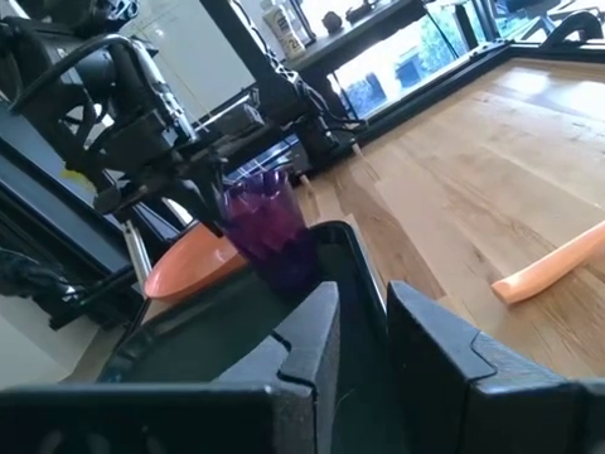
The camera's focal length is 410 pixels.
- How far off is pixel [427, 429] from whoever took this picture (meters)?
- Close to 0.076 meters.
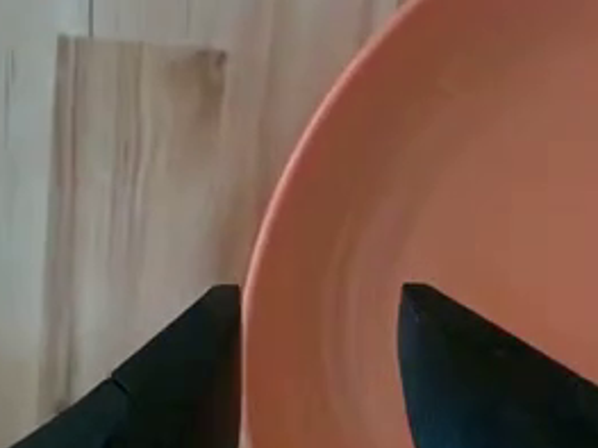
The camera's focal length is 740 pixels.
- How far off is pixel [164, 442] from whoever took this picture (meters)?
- Close to 0.062 meters.
